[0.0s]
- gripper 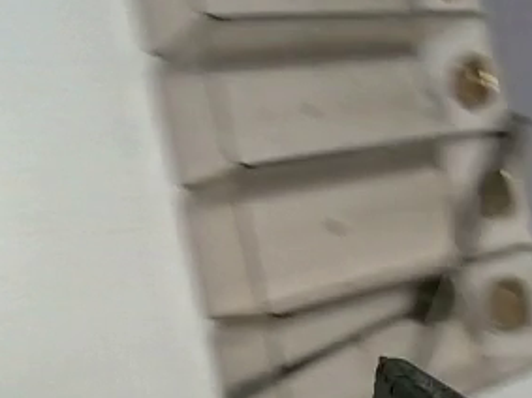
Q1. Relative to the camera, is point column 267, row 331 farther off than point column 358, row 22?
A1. no

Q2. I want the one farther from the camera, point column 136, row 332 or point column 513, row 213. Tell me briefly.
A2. Point column 513, row 213 is the more distant one.

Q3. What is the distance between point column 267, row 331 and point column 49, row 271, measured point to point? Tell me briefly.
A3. Close to 140 mm.

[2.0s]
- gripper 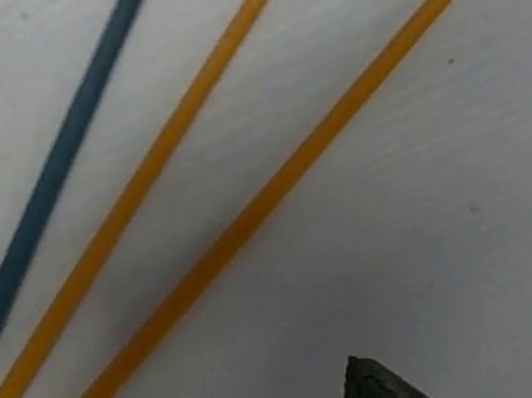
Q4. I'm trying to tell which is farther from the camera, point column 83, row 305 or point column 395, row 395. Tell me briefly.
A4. Point column 83, row 305 is more distant.

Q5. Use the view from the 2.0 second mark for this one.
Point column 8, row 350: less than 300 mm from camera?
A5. yes

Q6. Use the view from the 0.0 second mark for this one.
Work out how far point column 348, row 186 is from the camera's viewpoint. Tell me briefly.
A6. Estimated at 504 mm.

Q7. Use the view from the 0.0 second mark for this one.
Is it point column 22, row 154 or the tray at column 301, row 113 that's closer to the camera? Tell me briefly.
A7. Point column 22, row 154 is nearer the lens.

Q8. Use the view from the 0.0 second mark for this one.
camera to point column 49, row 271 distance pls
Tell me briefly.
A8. It's 372 mm away.

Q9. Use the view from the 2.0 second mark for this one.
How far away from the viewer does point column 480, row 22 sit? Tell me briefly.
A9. 185 mm.

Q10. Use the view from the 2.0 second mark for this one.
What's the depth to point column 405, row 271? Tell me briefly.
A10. Approximately 202 mm.

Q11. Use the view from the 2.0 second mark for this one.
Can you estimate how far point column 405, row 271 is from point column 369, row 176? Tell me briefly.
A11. I'd say 28 mm.

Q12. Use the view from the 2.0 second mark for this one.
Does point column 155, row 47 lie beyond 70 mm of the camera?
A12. yes

